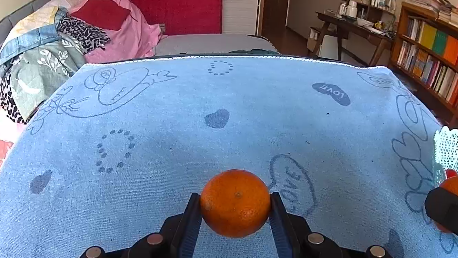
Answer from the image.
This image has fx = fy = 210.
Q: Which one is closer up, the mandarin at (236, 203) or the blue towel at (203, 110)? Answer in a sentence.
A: The nearer to the camera, of the mandarin at (236, 203) and the blue towel at (203, 110), is the mandarin.
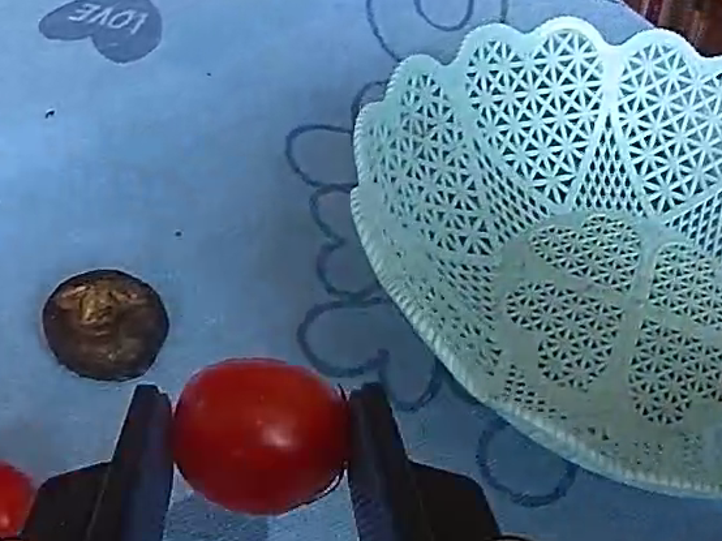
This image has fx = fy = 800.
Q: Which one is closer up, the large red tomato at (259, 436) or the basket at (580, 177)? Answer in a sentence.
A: The nearer to the camera, of the large red tomato at (259, 436) and the basket at (580, 177), is the large red tomato.
